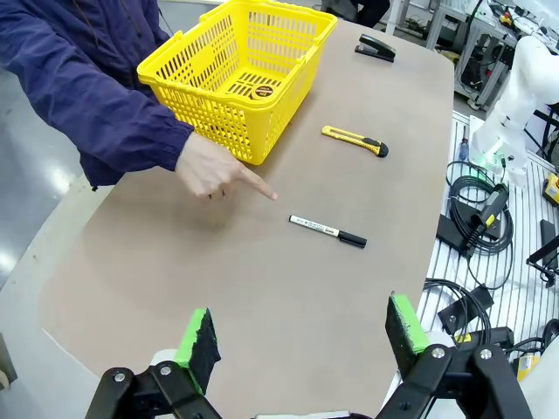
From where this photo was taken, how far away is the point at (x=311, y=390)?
~40.8 centimeters.
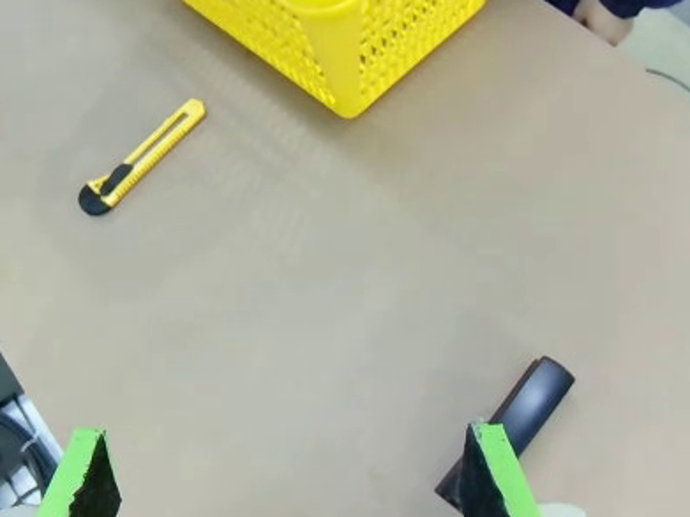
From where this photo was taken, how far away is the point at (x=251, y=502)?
~44.0 centimeters.
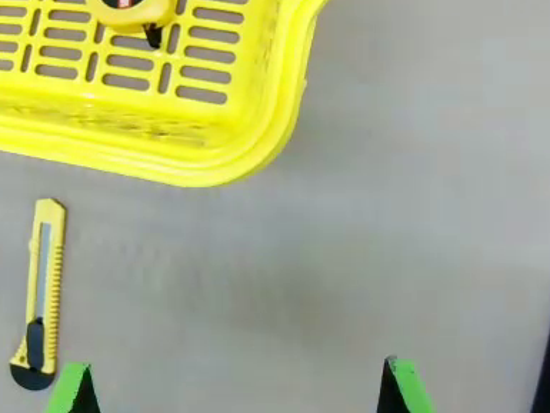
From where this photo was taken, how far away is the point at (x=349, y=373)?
~34.5 centimeters.
